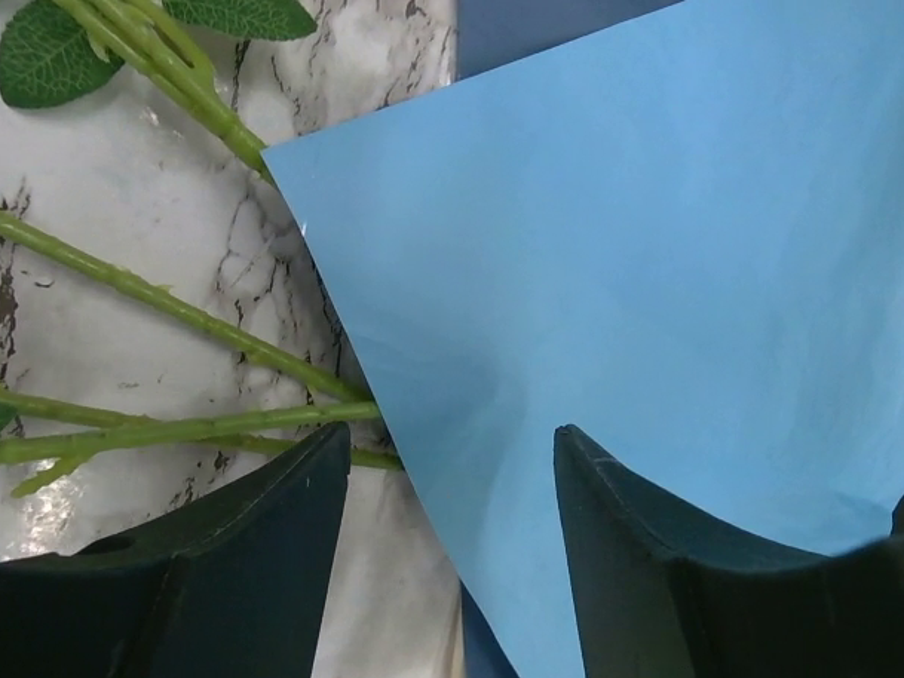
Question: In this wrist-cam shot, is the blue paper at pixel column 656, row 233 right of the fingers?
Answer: Yes.

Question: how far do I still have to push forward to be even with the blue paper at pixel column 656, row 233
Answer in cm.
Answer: 8.2 cm.

